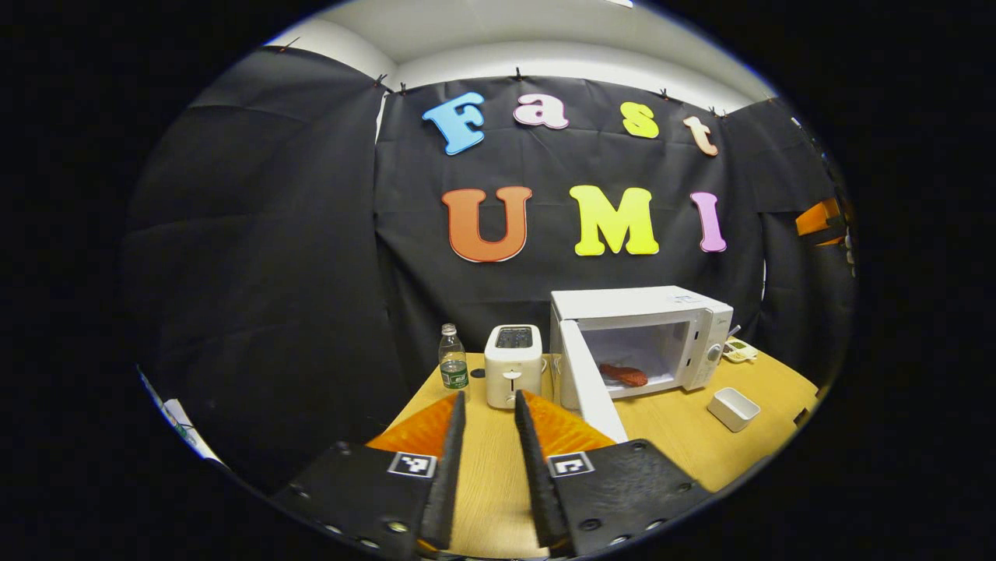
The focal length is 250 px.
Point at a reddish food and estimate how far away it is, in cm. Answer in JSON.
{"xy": [623, 375], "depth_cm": 48.2}
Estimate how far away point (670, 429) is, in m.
0.311
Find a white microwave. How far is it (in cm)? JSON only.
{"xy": [641, 337], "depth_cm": 61.3}
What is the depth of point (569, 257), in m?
0.842
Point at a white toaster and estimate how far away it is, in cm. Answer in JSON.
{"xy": [512, 365], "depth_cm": 45.7}
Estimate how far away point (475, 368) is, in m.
0.673
